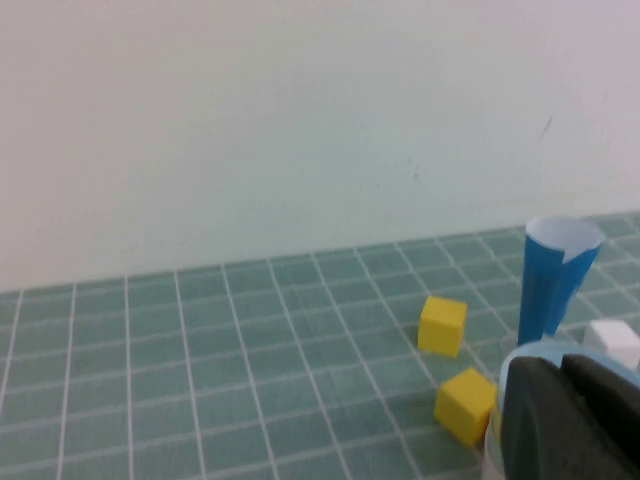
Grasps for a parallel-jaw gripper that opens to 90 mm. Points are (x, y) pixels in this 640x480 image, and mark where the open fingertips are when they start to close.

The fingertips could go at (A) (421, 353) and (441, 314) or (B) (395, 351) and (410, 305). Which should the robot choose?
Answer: A

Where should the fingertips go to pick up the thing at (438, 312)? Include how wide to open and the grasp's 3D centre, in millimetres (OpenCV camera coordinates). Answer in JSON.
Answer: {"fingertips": [[449, 359], [466, 322]], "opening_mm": 57, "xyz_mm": [123, 85, 553]}

